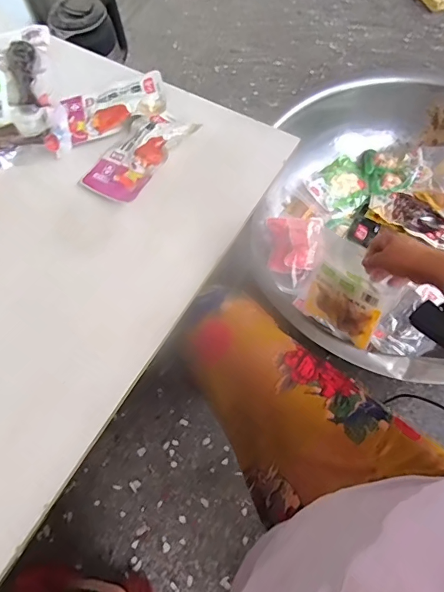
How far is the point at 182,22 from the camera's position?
133.4 cm

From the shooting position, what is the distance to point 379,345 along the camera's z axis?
0.75 metres

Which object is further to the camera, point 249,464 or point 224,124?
point 224,124

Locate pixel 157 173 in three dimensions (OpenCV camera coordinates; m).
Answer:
(-0.069, -0.132, 0.460)

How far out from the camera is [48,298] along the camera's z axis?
0.43 metres

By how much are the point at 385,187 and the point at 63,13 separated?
0.82 m

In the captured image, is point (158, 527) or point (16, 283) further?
point (158, 527)

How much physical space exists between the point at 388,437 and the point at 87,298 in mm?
320

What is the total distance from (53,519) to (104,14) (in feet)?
3.57

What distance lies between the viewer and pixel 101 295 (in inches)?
16.82

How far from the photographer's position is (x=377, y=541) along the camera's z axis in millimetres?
246

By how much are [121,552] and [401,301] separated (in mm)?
660

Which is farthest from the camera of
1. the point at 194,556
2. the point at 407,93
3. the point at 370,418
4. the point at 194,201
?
the point at 407,93

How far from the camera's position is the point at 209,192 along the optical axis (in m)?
0.46

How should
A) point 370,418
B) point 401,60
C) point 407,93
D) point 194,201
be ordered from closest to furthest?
point 370,418 < point 194,201 < point 407,93 < point 401,60

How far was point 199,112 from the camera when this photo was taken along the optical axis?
50.7cm

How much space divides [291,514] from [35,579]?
0.58m

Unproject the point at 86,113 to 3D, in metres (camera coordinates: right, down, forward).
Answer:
(-0.163, -0.219, 0.514)

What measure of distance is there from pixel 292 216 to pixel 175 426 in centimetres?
50.6

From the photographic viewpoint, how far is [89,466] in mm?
795

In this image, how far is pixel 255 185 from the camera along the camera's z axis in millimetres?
467

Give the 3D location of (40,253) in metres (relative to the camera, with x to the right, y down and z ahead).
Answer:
(-0.191, -0.044, 0.449)

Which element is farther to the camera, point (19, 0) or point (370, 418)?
point (19, 0)
